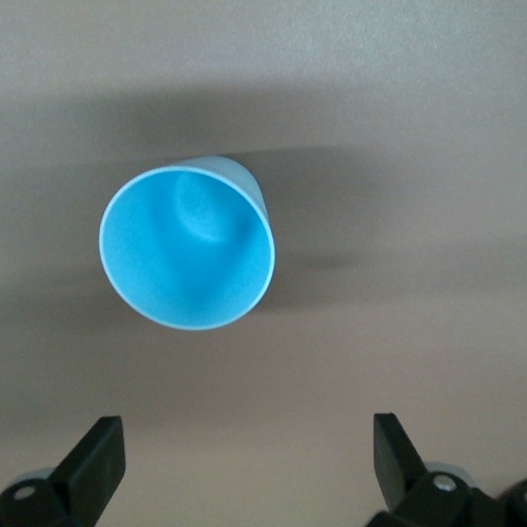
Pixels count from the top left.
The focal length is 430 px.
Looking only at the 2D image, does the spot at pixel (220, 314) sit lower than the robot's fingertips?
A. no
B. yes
A

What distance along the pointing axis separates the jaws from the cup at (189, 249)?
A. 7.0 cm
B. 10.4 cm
B

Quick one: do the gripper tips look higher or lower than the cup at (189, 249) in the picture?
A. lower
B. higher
A

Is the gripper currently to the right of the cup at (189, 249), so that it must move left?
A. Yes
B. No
A

